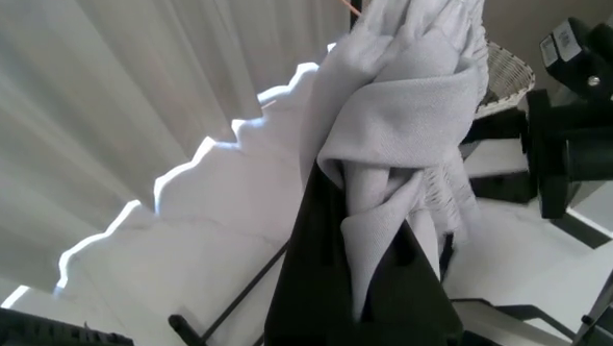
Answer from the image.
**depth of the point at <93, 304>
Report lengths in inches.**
About 45.7 inches.

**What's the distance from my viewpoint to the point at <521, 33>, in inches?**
About 54.7 inches.

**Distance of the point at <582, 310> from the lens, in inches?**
About 39.7 inches.

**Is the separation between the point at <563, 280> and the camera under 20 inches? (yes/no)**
No.

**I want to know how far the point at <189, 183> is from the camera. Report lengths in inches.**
About 54.9 inches.

